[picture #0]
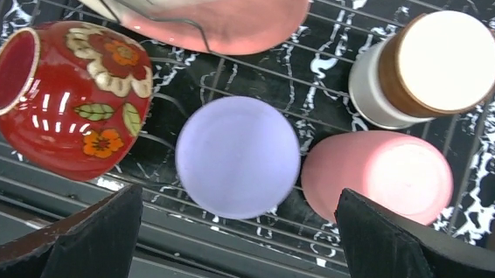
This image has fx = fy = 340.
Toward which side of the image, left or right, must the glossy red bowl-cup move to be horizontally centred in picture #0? Right
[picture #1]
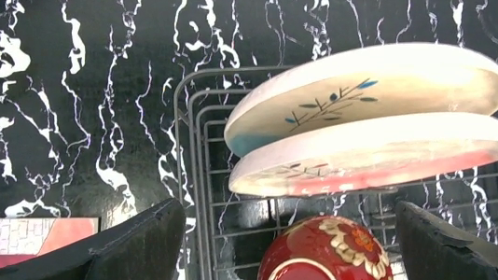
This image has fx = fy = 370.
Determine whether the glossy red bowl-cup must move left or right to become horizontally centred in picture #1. Left
